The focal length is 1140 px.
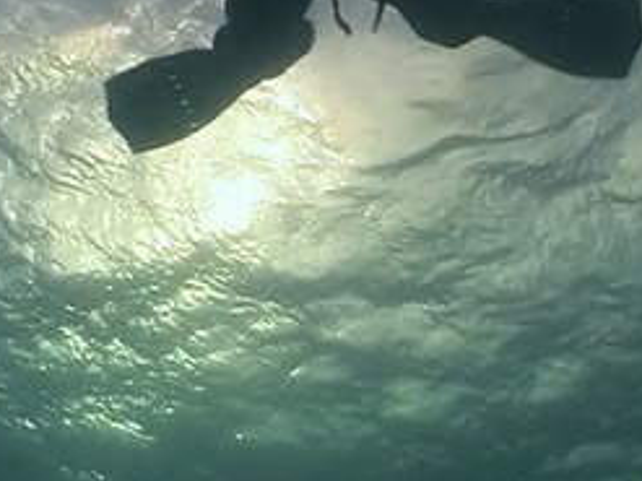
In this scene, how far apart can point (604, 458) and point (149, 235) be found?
8530 mm

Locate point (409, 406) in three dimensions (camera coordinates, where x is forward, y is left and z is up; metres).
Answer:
(17.45, -1.31, -2.51)

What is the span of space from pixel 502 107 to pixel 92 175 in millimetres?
4700

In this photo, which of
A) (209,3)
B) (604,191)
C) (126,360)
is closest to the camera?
(209,3)

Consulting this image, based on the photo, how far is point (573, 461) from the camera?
730 inches

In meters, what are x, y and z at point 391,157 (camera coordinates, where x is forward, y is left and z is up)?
(12.67, -0.74, 0.90)

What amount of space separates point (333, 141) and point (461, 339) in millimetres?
4473

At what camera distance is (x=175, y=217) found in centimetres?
1376

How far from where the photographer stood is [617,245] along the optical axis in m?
14.0

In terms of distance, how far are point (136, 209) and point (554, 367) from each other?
251 inches

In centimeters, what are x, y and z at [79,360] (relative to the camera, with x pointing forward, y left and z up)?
(1714, 369, -183)

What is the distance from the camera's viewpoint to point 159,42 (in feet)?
37.2

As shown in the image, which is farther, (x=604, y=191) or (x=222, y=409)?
(x=222, y=409)

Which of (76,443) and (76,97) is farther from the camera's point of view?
(76,443)

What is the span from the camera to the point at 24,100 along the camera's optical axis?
1231 cm

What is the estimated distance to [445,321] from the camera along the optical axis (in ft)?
50.5

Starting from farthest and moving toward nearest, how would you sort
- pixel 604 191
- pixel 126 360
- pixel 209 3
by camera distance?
1. pixel 126 360
2. pixel 604 191
3. pixel 209 3

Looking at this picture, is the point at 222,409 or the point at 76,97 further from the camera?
the point at 222,409

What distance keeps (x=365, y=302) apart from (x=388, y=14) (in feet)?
16.4

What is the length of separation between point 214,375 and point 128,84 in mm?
12402

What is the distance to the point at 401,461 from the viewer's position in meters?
19.0

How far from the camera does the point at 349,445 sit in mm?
18657

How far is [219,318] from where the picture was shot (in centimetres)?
1568
